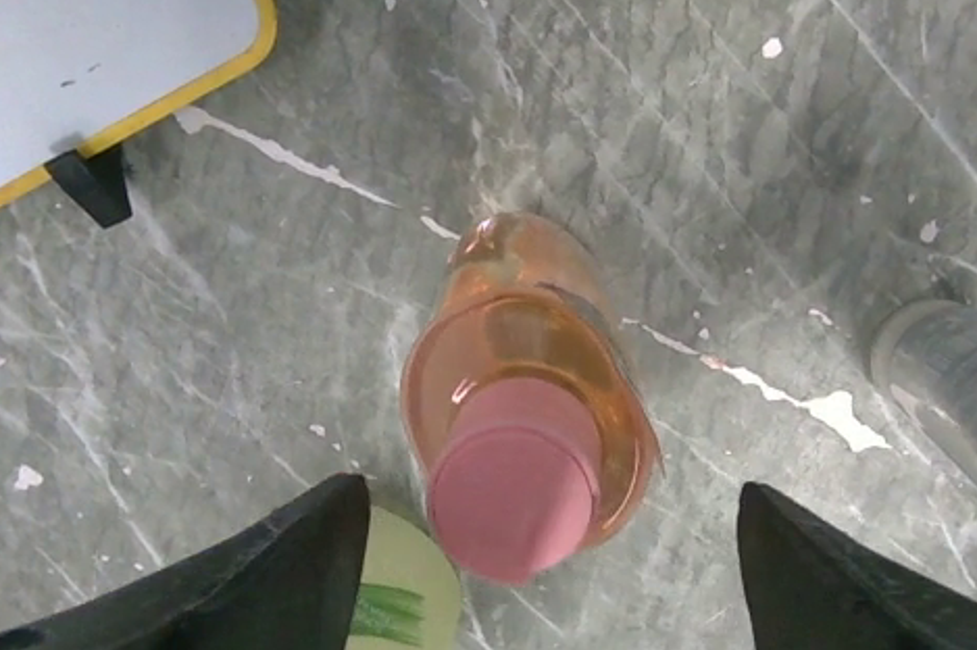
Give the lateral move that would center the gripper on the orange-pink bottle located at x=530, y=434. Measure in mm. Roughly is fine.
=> Left: 6mm.
